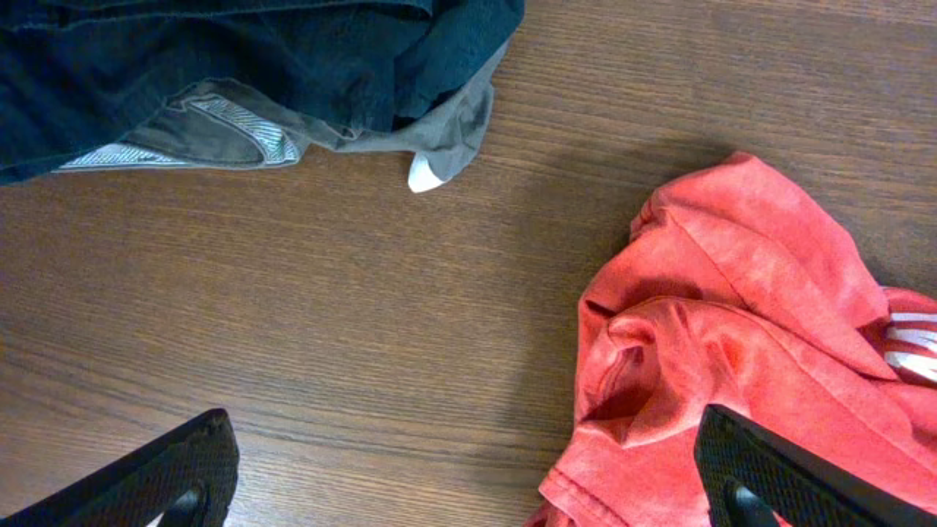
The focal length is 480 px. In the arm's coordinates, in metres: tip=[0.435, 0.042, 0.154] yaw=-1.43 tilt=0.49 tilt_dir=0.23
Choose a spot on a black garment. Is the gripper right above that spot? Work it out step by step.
Black garment: pixel (356, 60)
Spot straight below the gripper: (482, 336)
Gap right in the image ≈ -0.045 m
Gap up in the image ≈ 0.111 m
Image right, in the arm's axes = (cos(yaw), sin(yaw)) = (cos(-1.43), sin(-1.43)) = (0.140, -0.990)
Image up, in the arm's axes = (-sin(yaw), cos(yaw)) = (0.990, 0.140)
Move = gap right × image right + gap up × image up = -0.045 × (0.140, -0.990) + 0.111 × (0.990, 0.140) = (0.104, 0.060) m
Goal = tip + move = (0.435, 0.042) + (0.104, 0.060) = (0.539, 0.102) m
Length of the move = √(0.104² + 0.060²) = 0.120 m
Lined up (within 0.02 m)? 0.120 ≥ 0.02, so no
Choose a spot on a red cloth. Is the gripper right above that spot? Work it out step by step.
Red cloth: pixel (734, 309)
Spot straight below the gripper: (482, 336)
Gap right in the image ≈ 0.112 m
Gap up in the image ≈ 0.019 m
Image right, in the arm's axes = (cos(yaw), sin(yaw)) = (cos(-1.43), sin(-1.43)) = (0.140, -0.990)
Image up, in the arm's axes = (-sin(yaw), cos(yaw)) = (0.990, 0.140)
Move = gap right × image right + gap up × image up = 0.112 × (0.140, -0.990) + 0.019 × (0.990, 0.140) = (0.034, -0.108) m
Goal = tip + move = (0.435, 0.042) + (0.034, -0.108) = (0.469, -0.066) m
Length of the move = √(0.034² + (-0.108)²) = 0.113 m
Lined up (within 0.02 m)? 0.113 ≥ 0.02, so no
